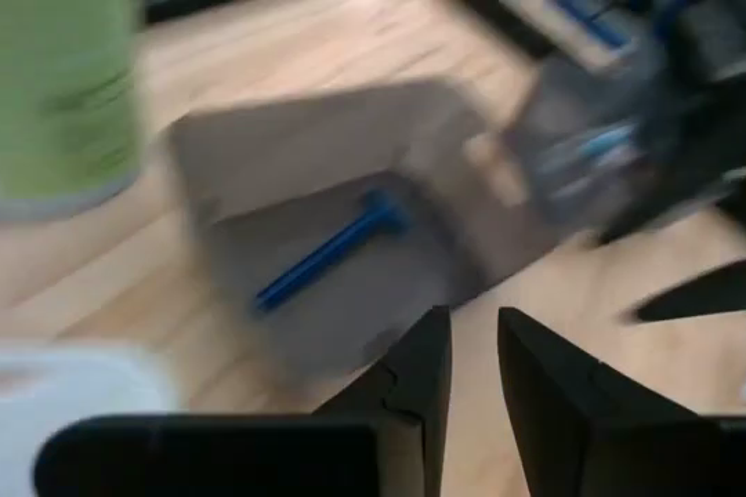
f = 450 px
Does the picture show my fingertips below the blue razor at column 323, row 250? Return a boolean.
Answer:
True
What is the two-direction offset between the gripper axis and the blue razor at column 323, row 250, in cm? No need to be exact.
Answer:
Left: 8 centimeters, down: 3 centimeters
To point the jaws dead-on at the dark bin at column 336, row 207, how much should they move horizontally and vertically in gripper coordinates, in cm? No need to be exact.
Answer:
Left: 8 centimeters, down: 2 centimeters
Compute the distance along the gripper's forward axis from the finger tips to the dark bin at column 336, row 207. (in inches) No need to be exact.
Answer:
8 inches
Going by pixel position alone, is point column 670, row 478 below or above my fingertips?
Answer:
Below
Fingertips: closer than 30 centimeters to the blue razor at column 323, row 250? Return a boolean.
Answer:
True
